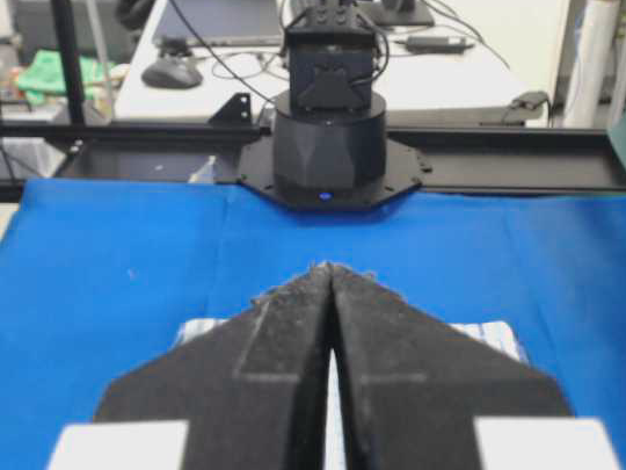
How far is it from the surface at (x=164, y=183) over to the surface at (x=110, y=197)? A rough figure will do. 0.06 metres
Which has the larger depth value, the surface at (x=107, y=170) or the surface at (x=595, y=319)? The surface at (x=107, y=170)
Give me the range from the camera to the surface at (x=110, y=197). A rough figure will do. 0.80 metres
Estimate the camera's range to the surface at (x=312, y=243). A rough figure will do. 0.74 metres
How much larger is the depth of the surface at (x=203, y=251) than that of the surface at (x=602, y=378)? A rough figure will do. 0.15 metres
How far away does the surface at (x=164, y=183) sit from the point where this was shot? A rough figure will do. 0.84 metres
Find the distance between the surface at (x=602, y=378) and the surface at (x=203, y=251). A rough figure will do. 0.37 metres
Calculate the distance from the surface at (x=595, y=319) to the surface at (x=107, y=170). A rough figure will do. 0.55 metres
